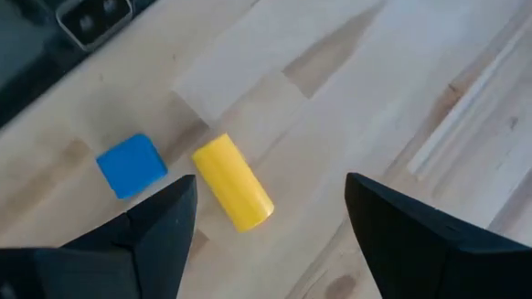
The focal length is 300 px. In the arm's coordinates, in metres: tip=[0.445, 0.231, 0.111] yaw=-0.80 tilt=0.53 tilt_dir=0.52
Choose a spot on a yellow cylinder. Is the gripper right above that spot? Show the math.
Yellow cylinder: at (241, 195)
Spot straight below the gripper: (243, 184)
Offset right in the image ~ -0.001 m
Offset up in the image ~ -0.007 m
Image right, in the arm's axes = (cos(yaw), sin(yaw)) = (cos(-0.80), sin(-0.80)) = (0.697, -0.717)
Image up, in the arm's axes = (-sin(yaw), cos(yaw)) = (0.717, 0.697)
Move = offset right * image right + offset up * image up = -0.001 * (0.697, -0.717) + (-0.007) * (0.717, 0.697) = (-0.006, -0.004) m
Goal = tip + move = (0.445, 0.231) + (-0.006, -0.004) = (0.439, 0.227) m
Length of the move = sqrt((-0.006)**2 + (-0.004)**2) = 0.007 m
Lined up (within 0.02 m)? 0.007 < 0.02, so yes
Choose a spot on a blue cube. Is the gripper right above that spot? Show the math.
Blue cube: at (132, 165)
Spot straight below the gripper: (243, 184)
Offset right in the image ~ -0.068 m
Offset up in the image ~ 0.010 m
Image right, in the arm's axes = (cos(yaw), sin(yaw)) = (cos(-0.80), sin(-0.80)) = (0.697, -0.717)
Image up, in the arm's axes = (-sin(yaw), cos(yaw)) = (0.717, 0.697)
Move = offset right * image right + offset up * image up = -0.068 * (0.697, -0.717) + 0.010 * (0.717, 0.697) = (-0.040, 0.056) m
Goal = tip + move = (0.445, 0.231) + (-0.040, 0.056) = (0.405, 0.287) m
Length of the move = sqrt((-0.040)**2 + 0.056**2) = 0.069 m
Lined up (within 0.02 m)? 0.069 >= 0.02, so no
